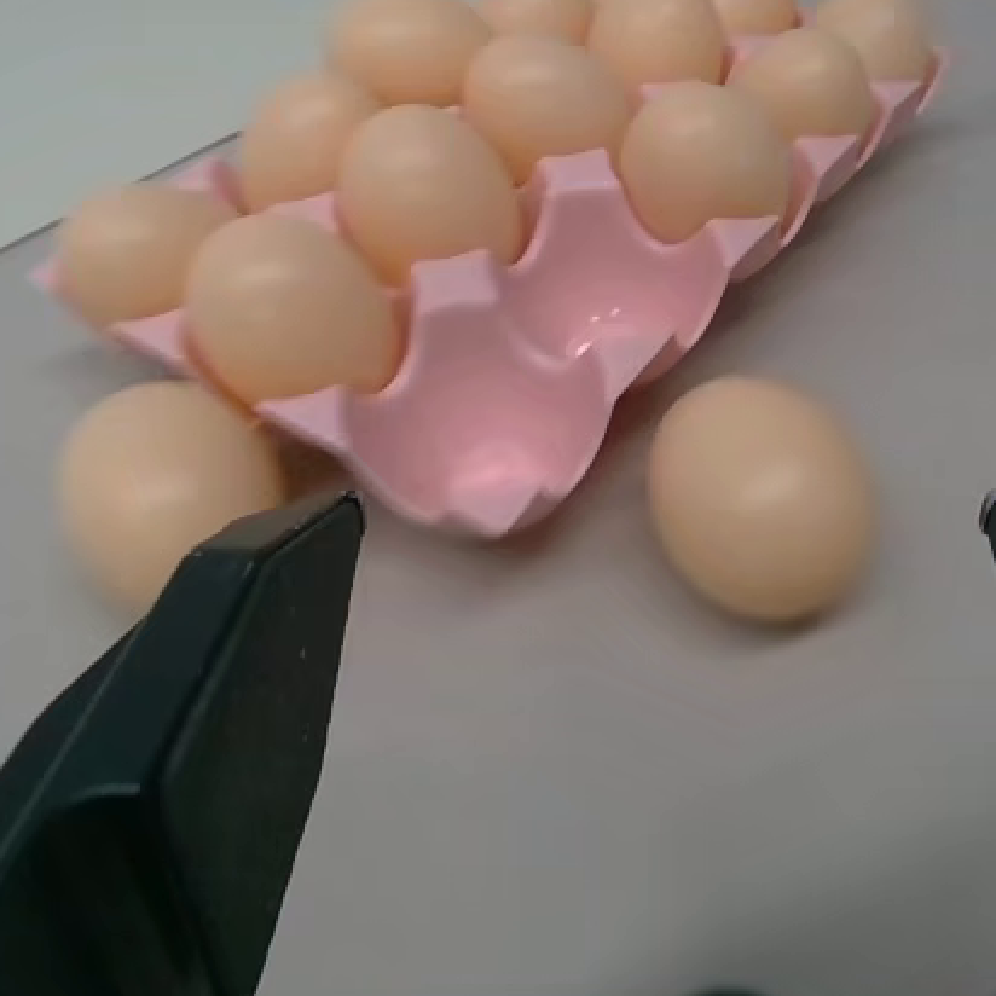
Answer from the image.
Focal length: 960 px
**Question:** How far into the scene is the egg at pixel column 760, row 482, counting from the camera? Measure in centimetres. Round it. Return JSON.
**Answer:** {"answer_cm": 16}

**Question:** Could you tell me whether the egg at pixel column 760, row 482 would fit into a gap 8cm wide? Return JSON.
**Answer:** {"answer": true}

